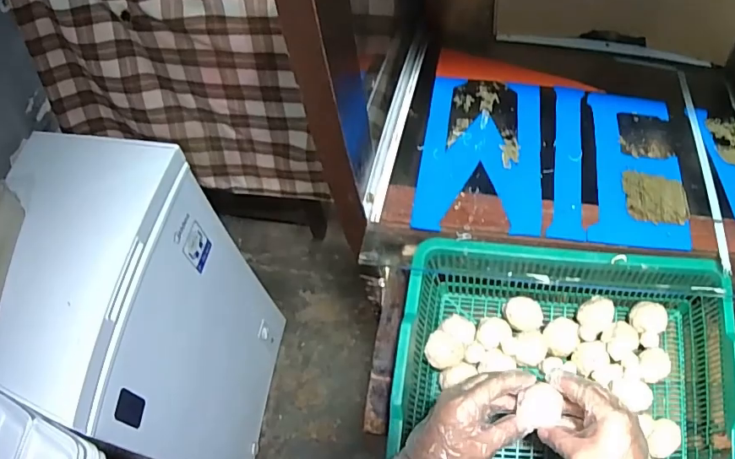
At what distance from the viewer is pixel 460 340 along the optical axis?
59.4 centimetres

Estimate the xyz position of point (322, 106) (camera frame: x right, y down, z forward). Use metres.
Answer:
(-0.041, -0.104, 0.441)

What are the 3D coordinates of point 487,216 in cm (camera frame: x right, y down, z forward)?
(13.5, -1.4, 58.0)

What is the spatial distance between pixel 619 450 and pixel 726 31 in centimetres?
64.9

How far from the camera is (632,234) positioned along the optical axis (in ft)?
1.769

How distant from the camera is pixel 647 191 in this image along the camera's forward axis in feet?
1.861

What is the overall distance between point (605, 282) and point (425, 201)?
22.5cm

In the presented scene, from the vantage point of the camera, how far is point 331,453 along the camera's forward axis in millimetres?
1436

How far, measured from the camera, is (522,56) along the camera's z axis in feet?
2.519

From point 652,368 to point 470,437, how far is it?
0.276 m

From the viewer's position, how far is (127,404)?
835 millimetres

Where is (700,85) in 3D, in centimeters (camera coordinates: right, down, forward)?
(50.7, -22.8, 66.8)

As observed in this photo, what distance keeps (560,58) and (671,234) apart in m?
0.360

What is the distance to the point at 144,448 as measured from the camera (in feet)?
2.887

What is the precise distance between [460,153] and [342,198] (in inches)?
6.85

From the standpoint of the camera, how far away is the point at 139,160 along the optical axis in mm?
973

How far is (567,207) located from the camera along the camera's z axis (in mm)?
573
